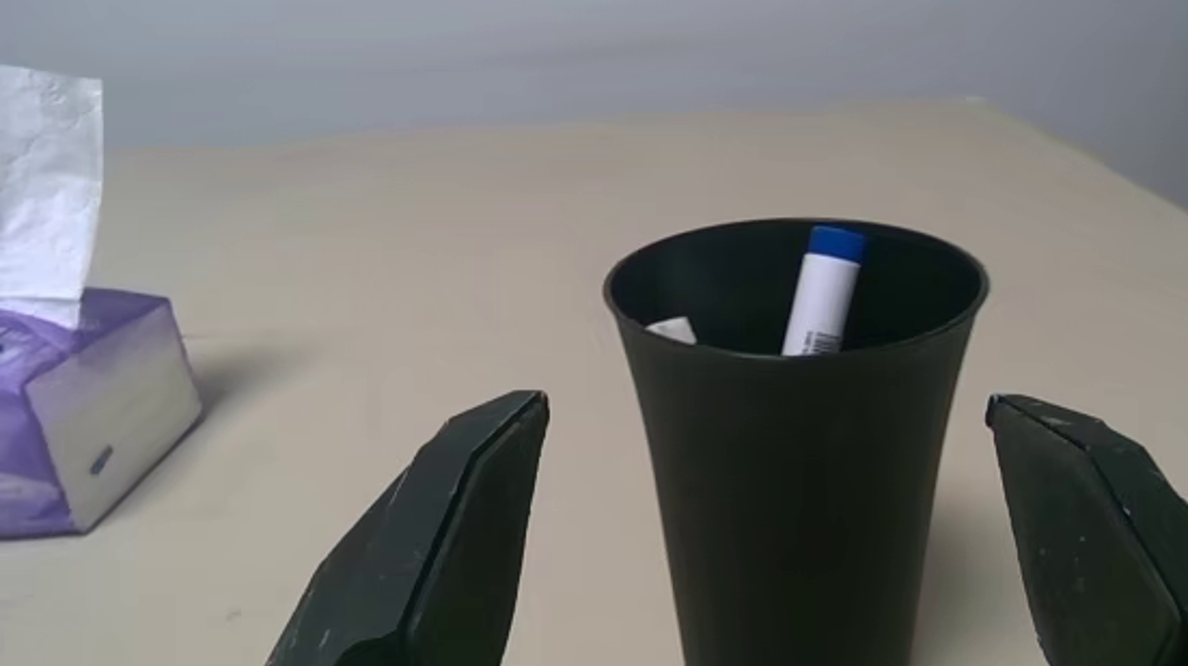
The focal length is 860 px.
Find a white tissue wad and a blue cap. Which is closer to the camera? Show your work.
White tissue wad: at (50, 111), depth ≈ 33.7 cm
Blue cap: at (835, 244), depth ≈ 22.5 cm
Depths: 22.5 < 33.7
Closer: blue cap
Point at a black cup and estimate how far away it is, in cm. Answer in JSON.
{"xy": [792, 462], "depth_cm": 17.9}
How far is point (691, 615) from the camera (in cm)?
22.2
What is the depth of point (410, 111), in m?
1.47
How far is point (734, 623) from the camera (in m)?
0.21
